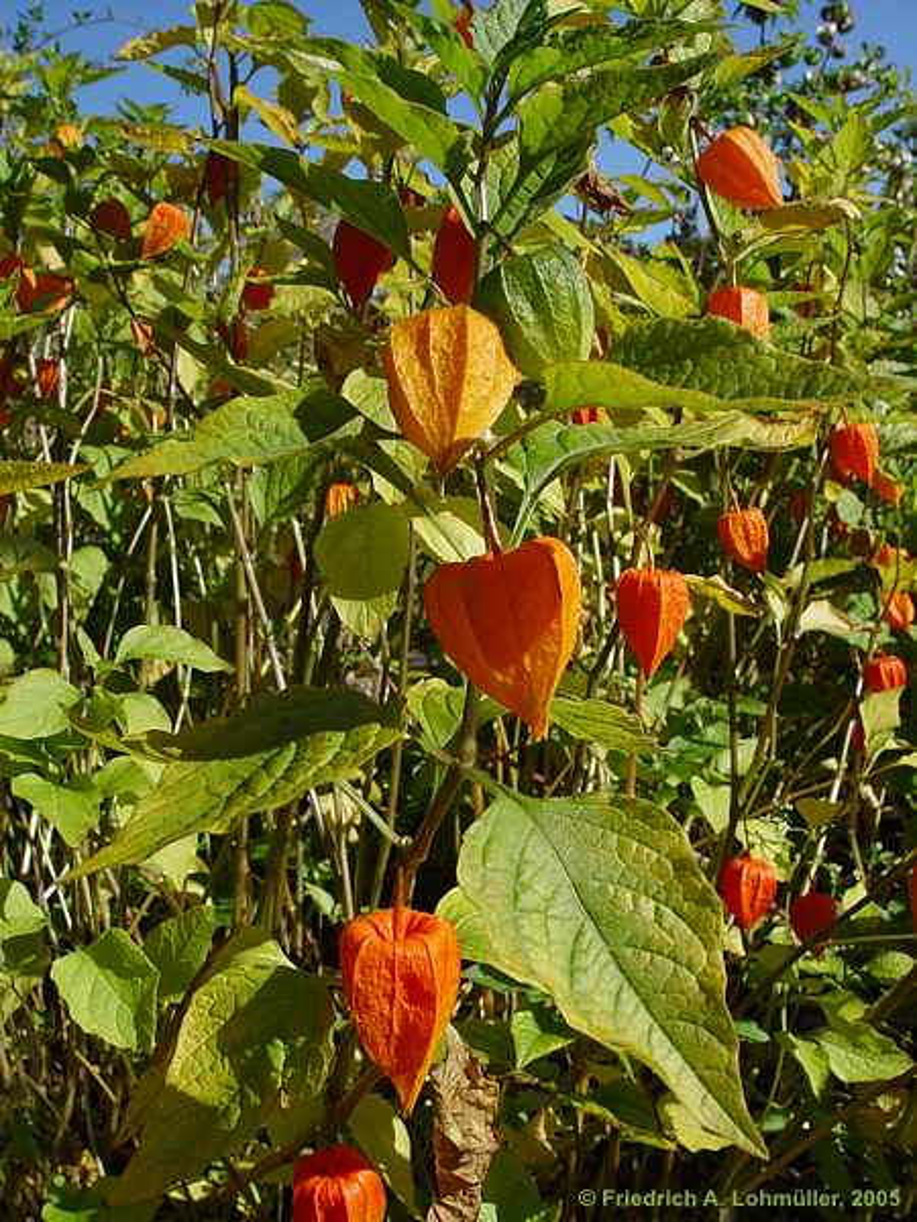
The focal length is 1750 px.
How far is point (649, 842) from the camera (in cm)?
45.8
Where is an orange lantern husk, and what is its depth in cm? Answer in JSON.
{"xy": [400, 990], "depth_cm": 46.1}
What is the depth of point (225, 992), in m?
0.53
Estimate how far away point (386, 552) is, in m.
0.58
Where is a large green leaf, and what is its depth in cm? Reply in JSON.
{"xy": [612, 937], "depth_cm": 43.1}
